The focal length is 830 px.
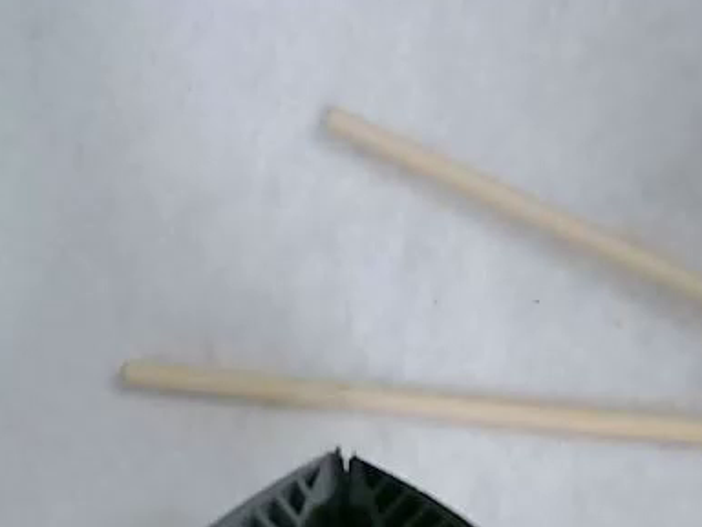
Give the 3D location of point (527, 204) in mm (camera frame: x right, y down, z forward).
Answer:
(34, -11, 161)

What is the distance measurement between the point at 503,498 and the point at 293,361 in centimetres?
4.8

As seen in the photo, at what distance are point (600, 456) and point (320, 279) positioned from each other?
0.208 feet

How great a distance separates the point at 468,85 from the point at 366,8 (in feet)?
0.085

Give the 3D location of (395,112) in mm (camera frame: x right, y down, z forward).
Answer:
(9, -30, 167)

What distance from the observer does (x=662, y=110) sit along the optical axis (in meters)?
0.160

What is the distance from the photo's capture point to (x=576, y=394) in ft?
0.511

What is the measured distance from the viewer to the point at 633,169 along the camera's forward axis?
15.9 cm

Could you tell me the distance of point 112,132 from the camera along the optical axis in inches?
6.84

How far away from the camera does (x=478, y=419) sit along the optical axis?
0.516 feet

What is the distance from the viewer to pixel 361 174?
0.166m

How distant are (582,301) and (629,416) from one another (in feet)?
0.077

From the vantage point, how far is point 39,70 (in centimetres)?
17.7

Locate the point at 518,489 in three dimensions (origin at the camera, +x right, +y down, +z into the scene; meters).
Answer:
(0.032, 0.043, 0.155)

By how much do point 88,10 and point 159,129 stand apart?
30 millimetres

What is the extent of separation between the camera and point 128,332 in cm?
16.8

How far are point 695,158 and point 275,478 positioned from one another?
101 mm

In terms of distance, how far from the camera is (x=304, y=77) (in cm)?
17.0
